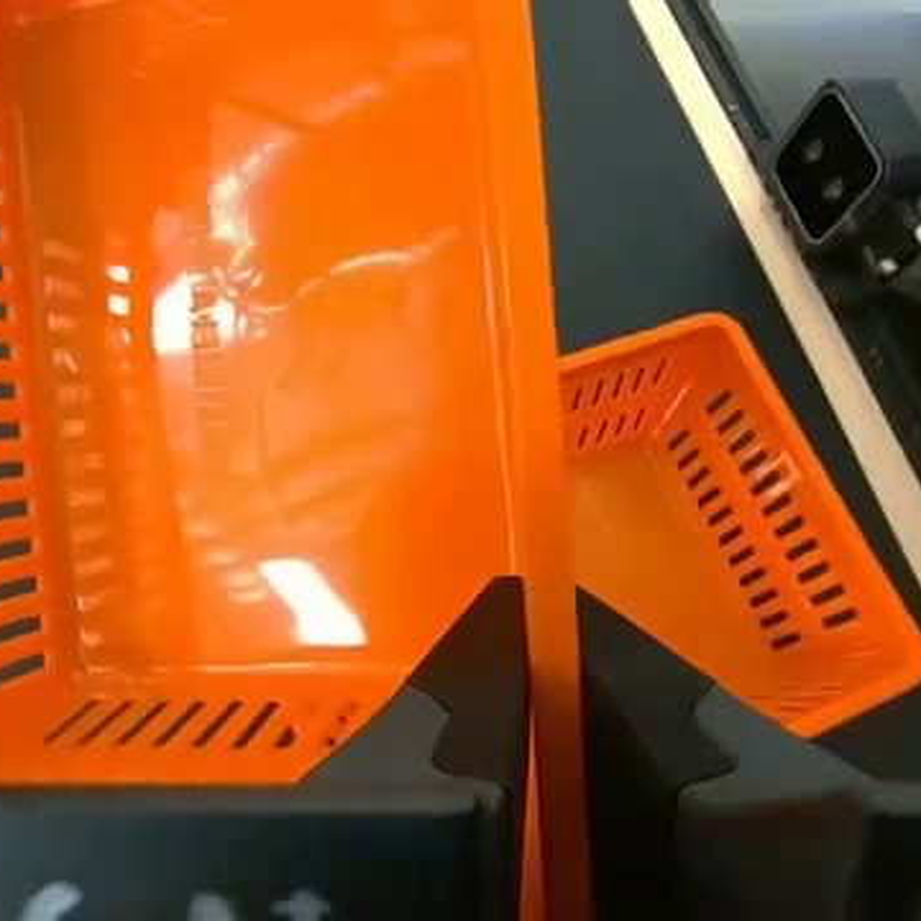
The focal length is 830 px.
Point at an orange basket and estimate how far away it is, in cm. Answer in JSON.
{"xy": [717, 538], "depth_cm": 26.9}
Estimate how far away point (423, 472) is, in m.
0.155
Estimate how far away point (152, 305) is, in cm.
16.4
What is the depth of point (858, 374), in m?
0.309
